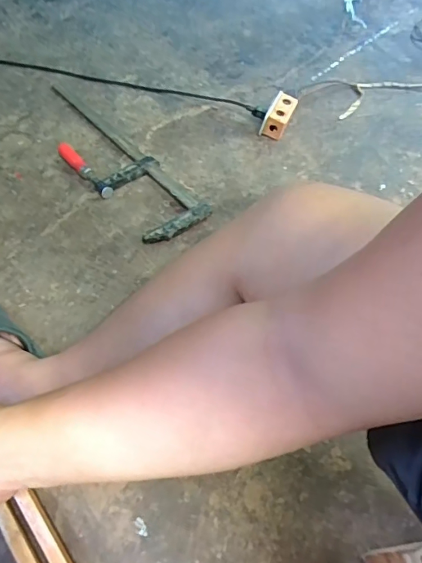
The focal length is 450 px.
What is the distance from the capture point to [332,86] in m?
1.173

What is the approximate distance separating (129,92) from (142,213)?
424 mm

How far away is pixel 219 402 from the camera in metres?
0.310

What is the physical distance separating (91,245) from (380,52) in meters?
1.016

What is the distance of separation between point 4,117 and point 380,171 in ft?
2.911

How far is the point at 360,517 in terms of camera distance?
2.057ft

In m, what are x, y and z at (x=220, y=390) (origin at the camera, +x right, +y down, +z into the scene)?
(0.006, 0.075, 0.310)

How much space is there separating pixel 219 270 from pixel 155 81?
895mm

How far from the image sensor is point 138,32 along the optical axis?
4.269 ft

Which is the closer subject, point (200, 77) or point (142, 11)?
point (200, 77)

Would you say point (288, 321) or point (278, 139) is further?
point (278, 139)

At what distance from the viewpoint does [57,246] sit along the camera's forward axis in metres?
0.866

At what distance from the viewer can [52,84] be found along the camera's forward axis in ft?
3.774

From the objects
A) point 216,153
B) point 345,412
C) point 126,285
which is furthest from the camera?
point 216,153

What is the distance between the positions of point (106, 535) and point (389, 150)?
0.957 metres

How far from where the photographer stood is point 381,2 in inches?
57.74

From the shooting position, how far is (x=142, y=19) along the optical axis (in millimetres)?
1367

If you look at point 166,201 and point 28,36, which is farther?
point 28,36

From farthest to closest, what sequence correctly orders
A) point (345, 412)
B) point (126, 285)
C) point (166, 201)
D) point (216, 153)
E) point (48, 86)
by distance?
point (48, 86) > point (216, 153) > point (166, 201) > point (126, 285) > point (345, 412)

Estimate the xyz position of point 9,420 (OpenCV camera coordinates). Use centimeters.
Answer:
(-15.3, 10.6, 34.4)

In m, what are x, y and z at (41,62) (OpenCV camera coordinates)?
(-0.453, -0.587, 1.210)

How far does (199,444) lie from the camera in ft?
1.035

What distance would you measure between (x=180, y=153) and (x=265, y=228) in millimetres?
641
